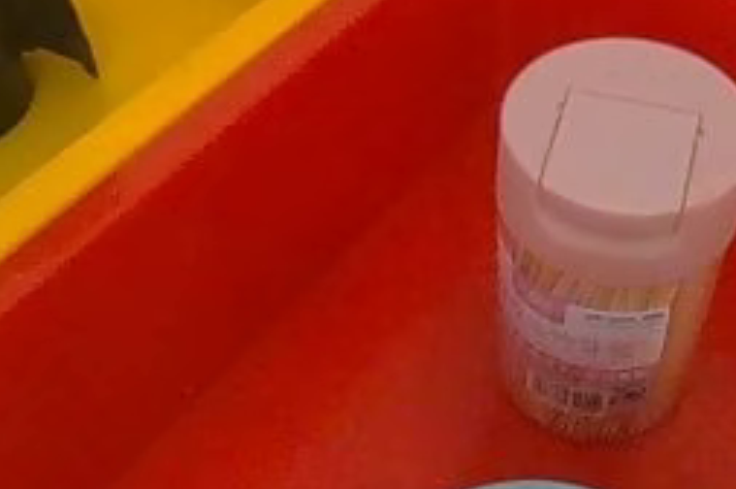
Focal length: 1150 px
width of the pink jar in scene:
1.9 inches.
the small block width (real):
No small block visible.
